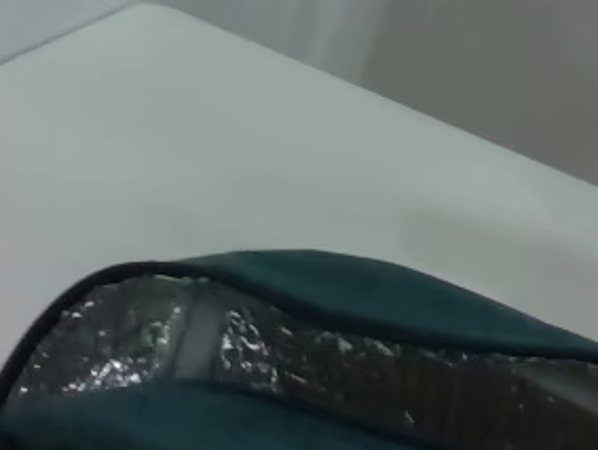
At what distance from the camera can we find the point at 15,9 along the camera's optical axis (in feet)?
2.25

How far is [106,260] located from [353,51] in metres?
1.01

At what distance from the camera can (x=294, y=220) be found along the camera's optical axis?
0.69 meters

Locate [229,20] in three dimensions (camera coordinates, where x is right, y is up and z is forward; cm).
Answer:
(-5.8, 17.1, 106.4)

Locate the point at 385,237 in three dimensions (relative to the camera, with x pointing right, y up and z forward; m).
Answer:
(0.047, -0.007, 0.705)

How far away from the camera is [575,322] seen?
0.69 m

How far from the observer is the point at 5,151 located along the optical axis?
64.5cm

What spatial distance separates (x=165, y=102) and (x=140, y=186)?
0.11 meters

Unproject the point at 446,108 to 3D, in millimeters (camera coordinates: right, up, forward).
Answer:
(188, 148, 1640)

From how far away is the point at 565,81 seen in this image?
1581 millimetres

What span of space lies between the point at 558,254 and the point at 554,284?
0.04m

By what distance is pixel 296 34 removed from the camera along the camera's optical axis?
50.20 inches

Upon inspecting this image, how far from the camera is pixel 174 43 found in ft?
2.76

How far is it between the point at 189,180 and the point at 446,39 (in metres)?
0.97

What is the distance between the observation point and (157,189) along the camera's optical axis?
66.5 cm

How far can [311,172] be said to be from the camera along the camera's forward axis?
0.74m

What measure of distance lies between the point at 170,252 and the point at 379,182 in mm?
188
